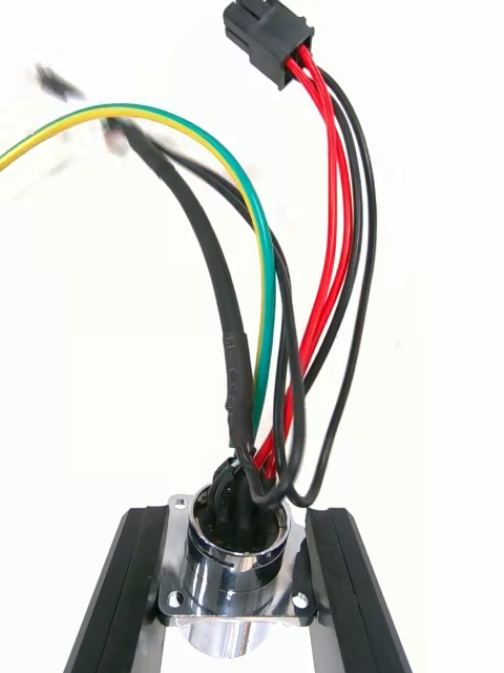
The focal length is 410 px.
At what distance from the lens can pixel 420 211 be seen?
0.339 ft

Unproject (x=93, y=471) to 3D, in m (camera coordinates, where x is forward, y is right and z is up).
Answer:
(0.101, -0.038, -0.034)

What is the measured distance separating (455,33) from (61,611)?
175 millimetres

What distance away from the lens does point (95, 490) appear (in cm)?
10.1

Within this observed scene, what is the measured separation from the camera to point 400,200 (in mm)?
103

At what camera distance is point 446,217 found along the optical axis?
0.10 m

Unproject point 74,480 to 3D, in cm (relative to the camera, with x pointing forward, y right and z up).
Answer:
(10.1, -4.3, -3.6)

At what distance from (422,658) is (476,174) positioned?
124 millimetres

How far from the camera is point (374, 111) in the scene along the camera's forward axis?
0.339ft

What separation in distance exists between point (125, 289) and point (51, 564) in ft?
0.23

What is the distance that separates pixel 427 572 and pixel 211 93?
13.2 centimetres

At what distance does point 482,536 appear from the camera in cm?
10.3

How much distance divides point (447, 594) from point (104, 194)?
0.435 ft

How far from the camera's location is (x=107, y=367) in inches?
3.98

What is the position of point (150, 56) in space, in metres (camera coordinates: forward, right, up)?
(0.101, -0.024, 0.069)

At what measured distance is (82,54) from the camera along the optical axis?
0.332 feet

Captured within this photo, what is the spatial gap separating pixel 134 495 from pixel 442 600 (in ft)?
0.27

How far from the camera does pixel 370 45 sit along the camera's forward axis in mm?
103
